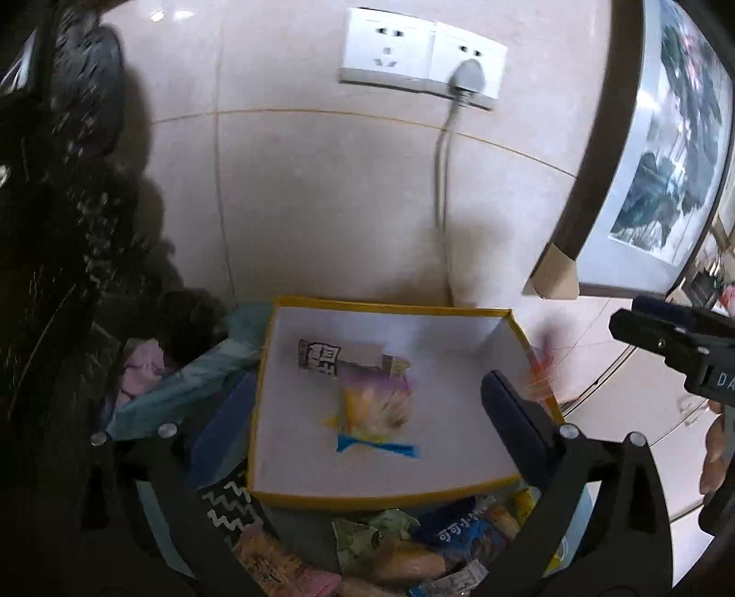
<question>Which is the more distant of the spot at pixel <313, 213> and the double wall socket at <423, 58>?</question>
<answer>That would be the spot at pixel <313, 213>.</answer>
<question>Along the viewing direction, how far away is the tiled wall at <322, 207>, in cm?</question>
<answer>31.6 cm, roughly.</answer>
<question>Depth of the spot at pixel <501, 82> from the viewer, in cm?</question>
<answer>Close to 22.3 cm.</answer>
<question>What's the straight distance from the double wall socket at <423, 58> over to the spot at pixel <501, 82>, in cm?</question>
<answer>About 9.6 cm, straight-line.</answer>
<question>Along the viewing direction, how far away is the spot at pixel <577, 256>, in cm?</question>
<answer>It's 33.7 cm away.</answer>
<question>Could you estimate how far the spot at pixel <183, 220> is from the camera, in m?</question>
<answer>About 0.300 m from the camera.</answer>
